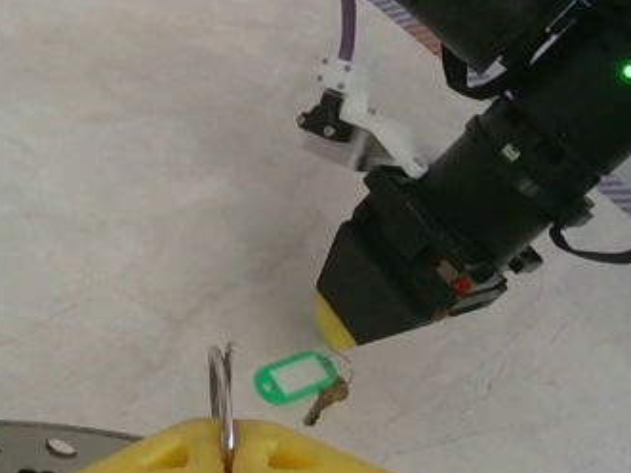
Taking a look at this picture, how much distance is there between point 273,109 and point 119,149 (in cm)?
15.1

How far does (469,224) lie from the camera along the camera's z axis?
0.33 metres

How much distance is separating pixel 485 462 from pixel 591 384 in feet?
0.40

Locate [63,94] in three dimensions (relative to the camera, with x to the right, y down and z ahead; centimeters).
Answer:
(-16.7, -9.5, 47.9)

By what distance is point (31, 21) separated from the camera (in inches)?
20.53

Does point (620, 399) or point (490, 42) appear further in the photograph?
point (620, 399)

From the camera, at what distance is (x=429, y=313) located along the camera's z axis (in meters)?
0.34

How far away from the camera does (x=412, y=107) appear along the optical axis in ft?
2.21

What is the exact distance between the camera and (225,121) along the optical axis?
53.6 centimetres

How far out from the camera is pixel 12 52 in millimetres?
487

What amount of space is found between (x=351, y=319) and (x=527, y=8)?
0.16 meters

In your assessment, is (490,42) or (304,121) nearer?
(490,42)

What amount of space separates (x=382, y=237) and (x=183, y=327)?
11.5cm

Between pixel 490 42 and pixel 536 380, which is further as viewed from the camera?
pixel 536 380

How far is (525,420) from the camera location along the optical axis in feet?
1.48

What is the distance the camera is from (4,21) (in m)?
0.51

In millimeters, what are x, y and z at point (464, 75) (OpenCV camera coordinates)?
(66, -73, 342)

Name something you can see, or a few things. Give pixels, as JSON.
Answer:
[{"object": "keyring", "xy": [227, 412]}]
